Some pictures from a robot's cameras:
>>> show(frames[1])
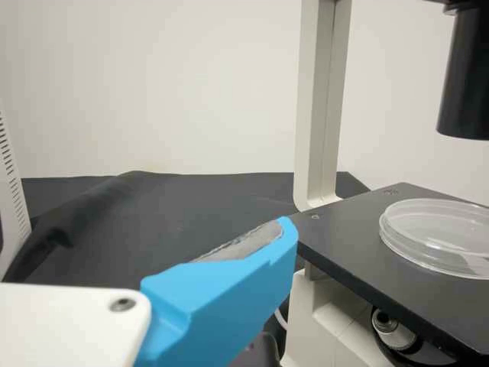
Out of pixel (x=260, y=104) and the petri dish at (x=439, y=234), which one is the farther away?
pixel (x=260, y=104)
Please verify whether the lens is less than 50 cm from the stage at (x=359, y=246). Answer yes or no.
Yes
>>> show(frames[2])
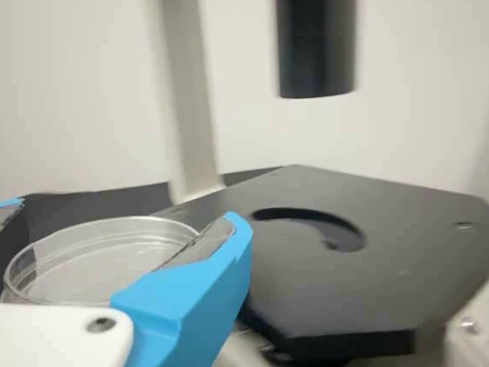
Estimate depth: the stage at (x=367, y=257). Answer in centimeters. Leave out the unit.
18.9
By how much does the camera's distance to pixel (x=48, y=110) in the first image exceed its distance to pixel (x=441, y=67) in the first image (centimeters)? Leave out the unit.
13.7
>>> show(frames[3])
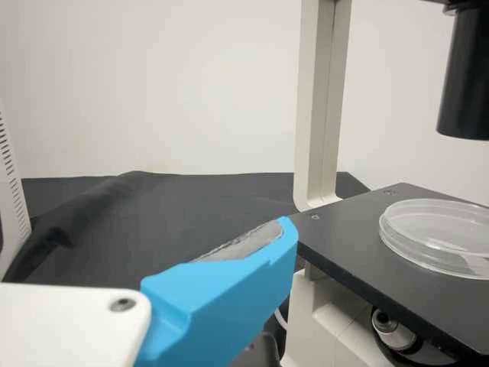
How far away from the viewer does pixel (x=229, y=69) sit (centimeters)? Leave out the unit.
92.8
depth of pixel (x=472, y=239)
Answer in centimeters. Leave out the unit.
23.4
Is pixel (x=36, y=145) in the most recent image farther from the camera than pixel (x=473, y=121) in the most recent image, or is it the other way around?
pixel (x=36, y=145) in the most recent image
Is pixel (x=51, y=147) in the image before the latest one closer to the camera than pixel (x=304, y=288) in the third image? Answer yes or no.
No
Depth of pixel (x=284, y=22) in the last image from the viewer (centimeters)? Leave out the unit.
88.8
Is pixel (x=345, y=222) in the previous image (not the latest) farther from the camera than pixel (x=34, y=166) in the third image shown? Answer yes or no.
No
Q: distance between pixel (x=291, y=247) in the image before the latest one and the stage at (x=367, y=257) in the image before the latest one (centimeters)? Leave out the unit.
4.0
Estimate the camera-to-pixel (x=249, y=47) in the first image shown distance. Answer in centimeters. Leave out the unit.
90.8
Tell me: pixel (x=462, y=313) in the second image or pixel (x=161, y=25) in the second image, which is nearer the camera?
pixel (x=462, y=313) in the second image
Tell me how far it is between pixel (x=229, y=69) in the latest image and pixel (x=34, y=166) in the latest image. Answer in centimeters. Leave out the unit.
67.7
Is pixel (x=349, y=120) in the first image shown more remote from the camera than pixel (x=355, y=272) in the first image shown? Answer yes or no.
Yes
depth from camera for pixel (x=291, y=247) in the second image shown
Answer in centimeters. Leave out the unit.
20.6
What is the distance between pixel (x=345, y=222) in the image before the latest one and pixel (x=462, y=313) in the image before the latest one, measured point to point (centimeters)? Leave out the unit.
8.3
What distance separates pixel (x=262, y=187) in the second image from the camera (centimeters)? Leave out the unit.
30.0
